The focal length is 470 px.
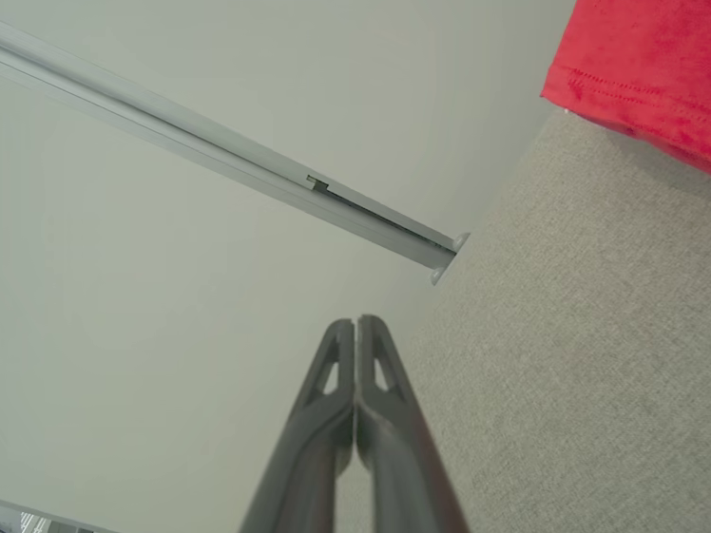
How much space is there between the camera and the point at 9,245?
79.0cm

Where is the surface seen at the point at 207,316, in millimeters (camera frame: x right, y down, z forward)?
(-276, 92, 856)

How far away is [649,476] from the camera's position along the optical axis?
0.18 m

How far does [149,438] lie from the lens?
0.99 meters

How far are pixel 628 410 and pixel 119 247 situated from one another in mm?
799

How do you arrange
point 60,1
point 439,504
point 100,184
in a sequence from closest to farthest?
point 439,504, point 60,1, point 100,184

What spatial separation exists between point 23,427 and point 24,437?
0.03 metres

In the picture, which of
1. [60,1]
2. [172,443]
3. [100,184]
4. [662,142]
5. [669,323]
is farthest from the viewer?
[172,443]

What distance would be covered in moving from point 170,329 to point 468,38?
693 millimetres

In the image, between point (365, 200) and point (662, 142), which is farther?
point (365, 200)

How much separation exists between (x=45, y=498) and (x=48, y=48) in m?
1.01

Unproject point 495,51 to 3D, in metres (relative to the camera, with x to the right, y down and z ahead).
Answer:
(0.191, -0.296, 0.655)

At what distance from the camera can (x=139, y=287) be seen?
0.83m

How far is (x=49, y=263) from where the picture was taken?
0.81 meters

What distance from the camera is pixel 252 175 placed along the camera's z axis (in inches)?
29.09

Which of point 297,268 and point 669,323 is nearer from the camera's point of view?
point 669,323

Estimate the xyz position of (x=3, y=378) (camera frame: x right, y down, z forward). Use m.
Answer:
(-0.720, 0.228, 0.918)

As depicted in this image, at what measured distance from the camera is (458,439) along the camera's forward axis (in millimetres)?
297

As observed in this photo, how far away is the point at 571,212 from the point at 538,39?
0.46 m

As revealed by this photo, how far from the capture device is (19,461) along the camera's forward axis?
1020 mm

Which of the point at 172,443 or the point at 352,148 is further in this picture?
the point at 172,443

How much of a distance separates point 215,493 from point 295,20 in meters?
1.00

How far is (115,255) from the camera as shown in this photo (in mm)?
800
